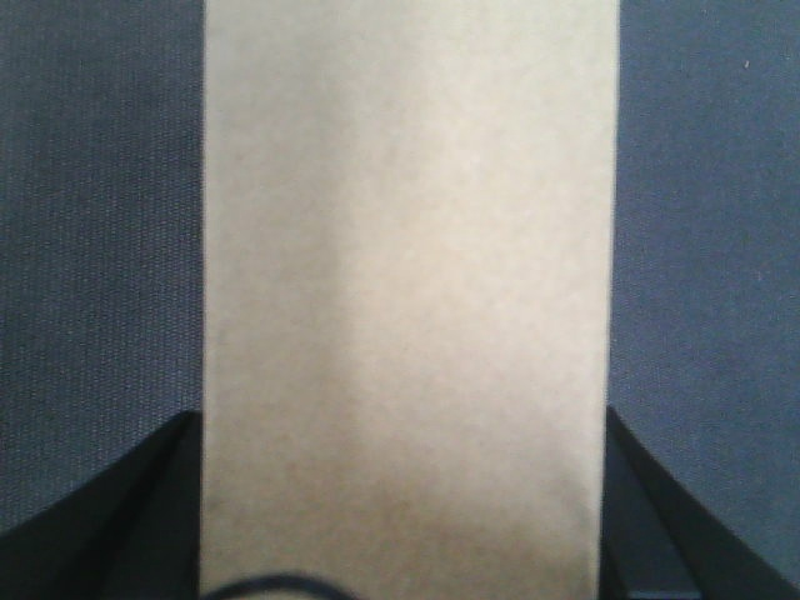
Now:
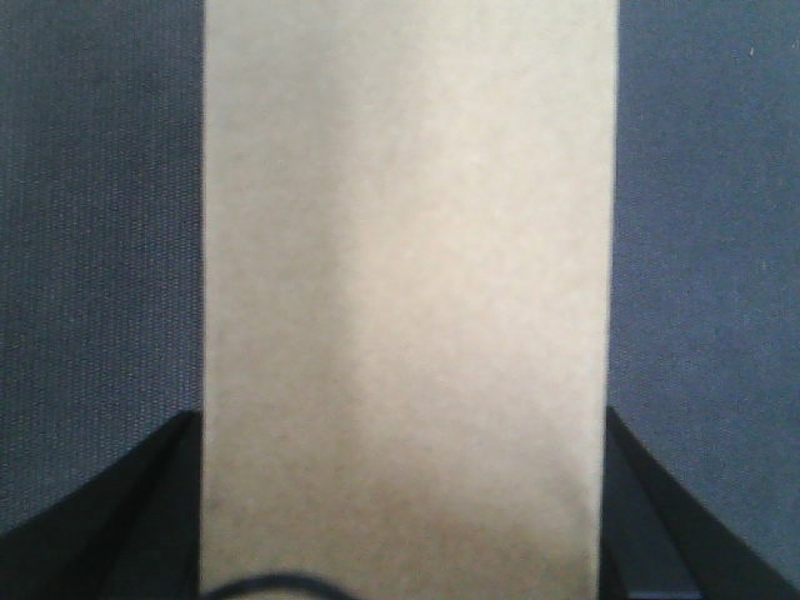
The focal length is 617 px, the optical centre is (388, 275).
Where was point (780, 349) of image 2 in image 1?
[778, 359]
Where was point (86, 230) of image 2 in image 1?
[86, 242]
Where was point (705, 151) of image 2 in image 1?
[702, 162]
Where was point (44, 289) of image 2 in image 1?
[43, 301]
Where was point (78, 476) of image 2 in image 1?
[76, 489]
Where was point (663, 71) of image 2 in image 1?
[659, 83]
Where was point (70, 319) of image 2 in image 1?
[69, 331]
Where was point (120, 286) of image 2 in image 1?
[119, 298]
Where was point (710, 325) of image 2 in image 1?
[708, 335]
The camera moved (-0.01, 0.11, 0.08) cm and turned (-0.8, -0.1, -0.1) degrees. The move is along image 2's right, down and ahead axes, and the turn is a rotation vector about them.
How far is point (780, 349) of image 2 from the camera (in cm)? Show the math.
Same point in image 1: (778, 359)
Lens distortion: small
Corrected for the turn = (778, 359) rotated by (0.8, 0.1, 0.1) degrees = (779, 351)
Shift in y = 351 - 349 = 2 px, too small to triangulate
Depth: about 32.6 cm
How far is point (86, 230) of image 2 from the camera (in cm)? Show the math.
Same point in image 1: (86, 242)
Lens distortion: small
Corrected for the turn = (86, 242) rotated by (0.8, 0.1, 0.1) degrees = (87, 233)
Shift in y = 233 - 230 = 3 px, too small to triangulate
Depth: about 24.8 cm
